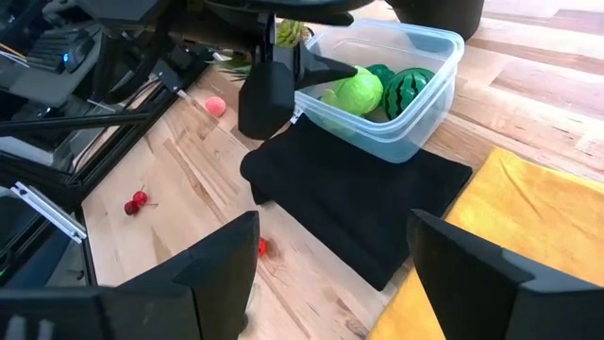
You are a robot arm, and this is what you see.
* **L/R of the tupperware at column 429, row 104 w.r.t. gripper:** right
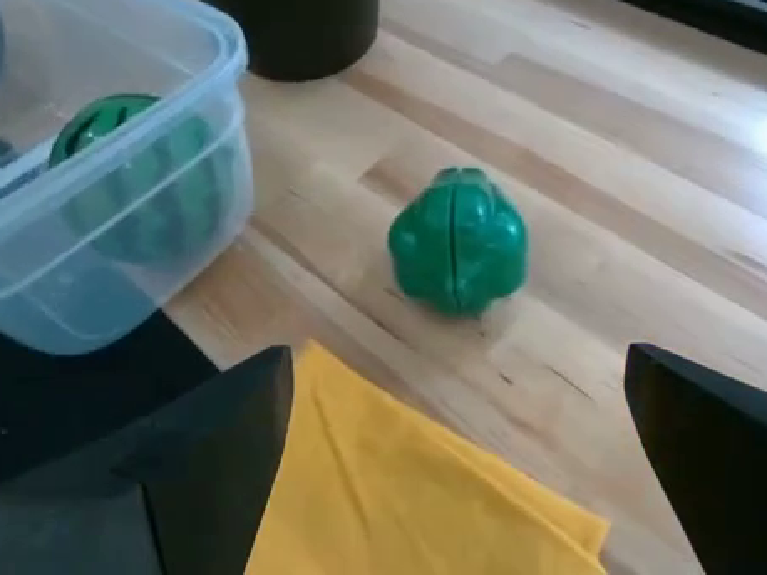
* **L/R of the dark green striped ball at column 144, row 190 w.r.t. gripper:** left
